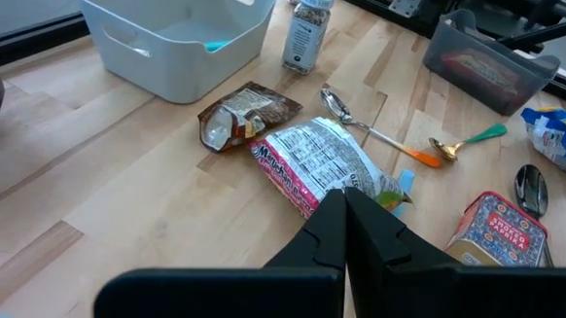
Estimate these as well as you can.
> From the camera's view, is it false that the brown packet at [255, 108] is to the left of the gripper?
A) yes
B) no
B
> Which way should a virtual pan shift the view, left or right, so that the snack bag at [561, 139] drifts toward the edge?
A) left
B) right
A
> If you counted objects on each side of the photo's vertical midline, which side's count, right or left, would leave out the snack bag at [561, 139]?
A) left
B) right
A
> From the wrist camera's view, if the gripper slides right, is it moving toward or away from the brown packet at [255, 108]?
A) away from
B) toward
A
